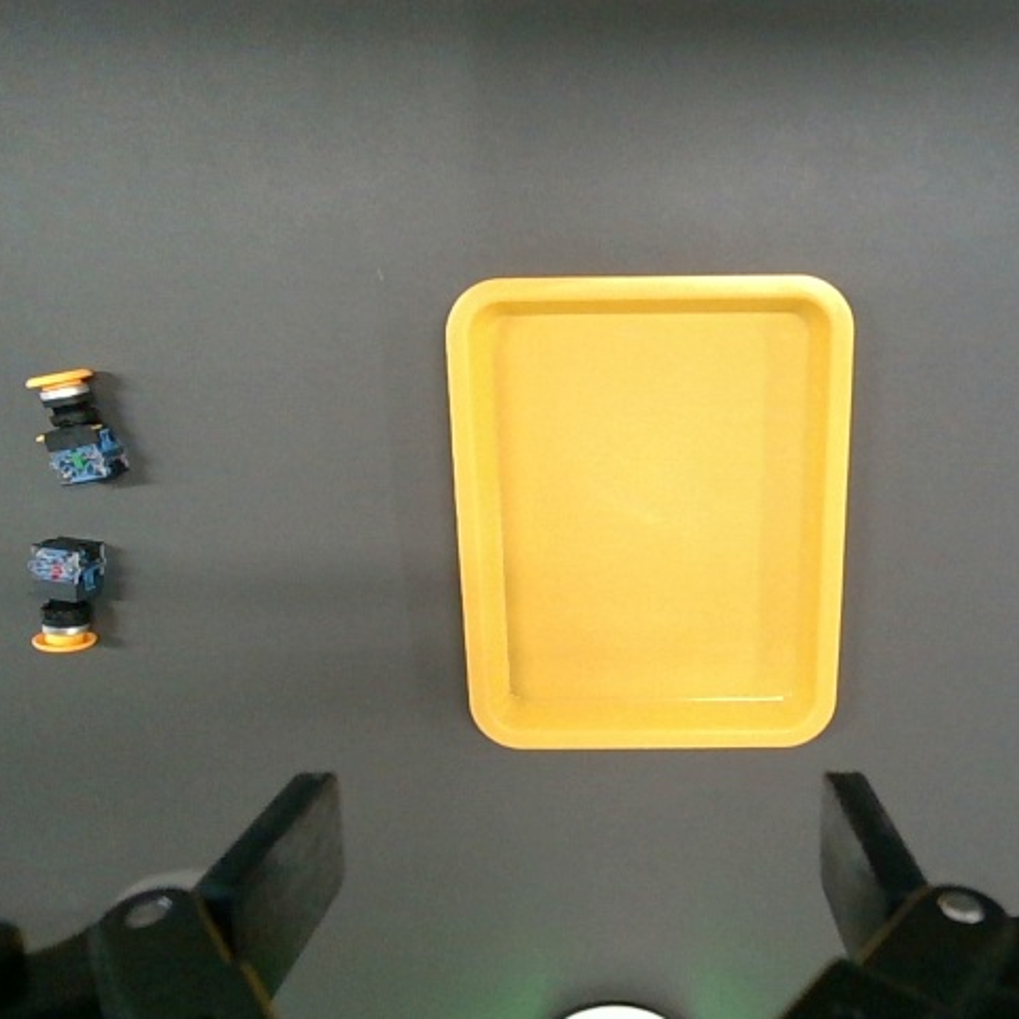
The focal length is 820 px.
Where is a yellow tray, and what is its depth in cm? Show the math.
Location: (652, 510)
Endpoints: (649, 279), (655, 748)
Span in pixels = √((655 - 649)² + (748 - 279)²) = 469 px
Actual span ≈ 33.5 cm
Depth = focal length · actual span / span in pixels = 820 · 33.5 / 469 = 58.6 cm
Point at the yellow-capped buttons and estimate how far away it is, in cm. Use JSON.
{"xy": [73, 425], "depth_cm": 56.1}
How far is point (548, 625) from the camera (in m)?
0.607
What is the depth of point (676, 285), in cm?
53.2
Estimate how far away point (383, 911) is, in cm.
67.1
